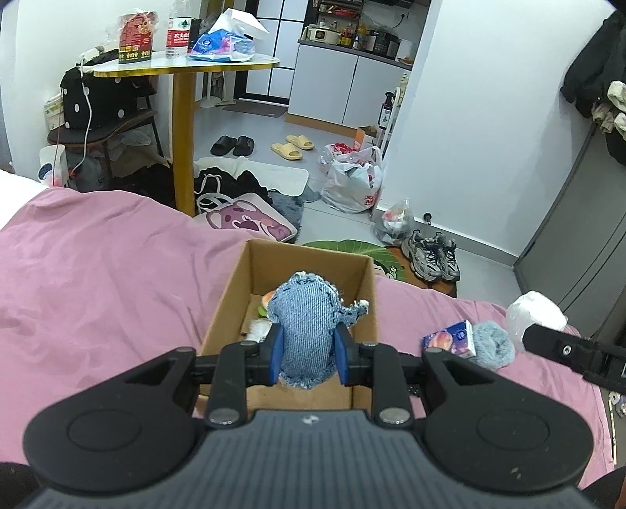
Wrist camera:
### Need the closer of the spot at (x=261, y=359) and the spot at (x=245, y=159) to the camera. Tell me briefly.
The spot at (x=261, y=359) is the nearer one.

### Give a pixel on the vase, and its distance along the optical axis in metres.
The camera can't see the vase from here.

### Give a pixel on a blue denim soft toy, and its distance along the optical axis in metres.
(x=309, y=325), 0.138 meters

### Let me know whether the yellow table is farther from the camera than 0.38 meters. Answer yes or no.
Yes

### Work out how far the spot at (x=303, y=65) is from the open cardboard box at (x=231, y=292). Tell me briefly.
Roughly 2.298 meters.

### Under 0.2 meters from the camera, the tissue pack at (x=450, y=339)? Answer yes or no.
No

